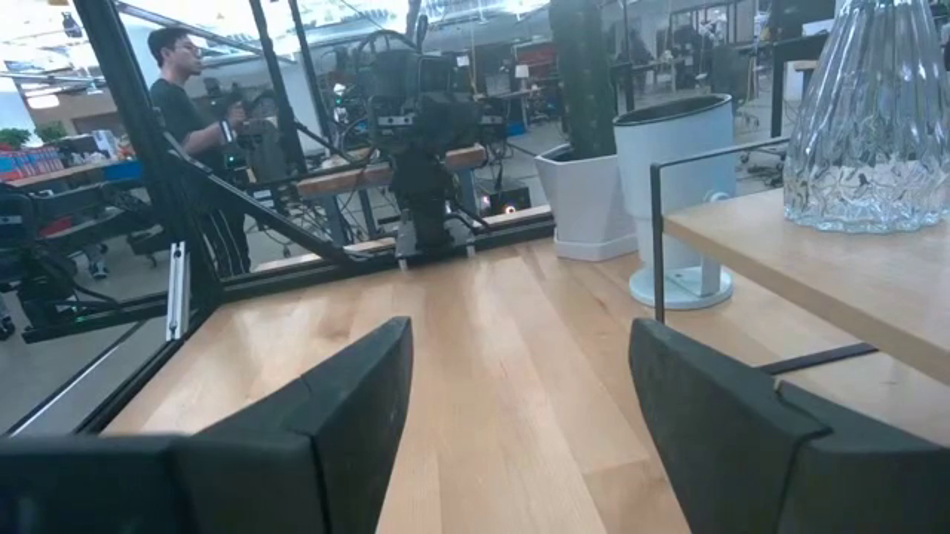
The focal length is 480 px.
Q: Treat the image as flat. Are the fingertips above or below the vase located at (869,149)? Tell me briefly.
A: The fingertips appear below the vase located at (869,149) in the image.
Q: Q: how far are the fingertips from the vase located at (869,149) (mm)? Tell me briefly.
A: Distance from the claw tips to the vase located at (869,149) is estimated at 213mm.
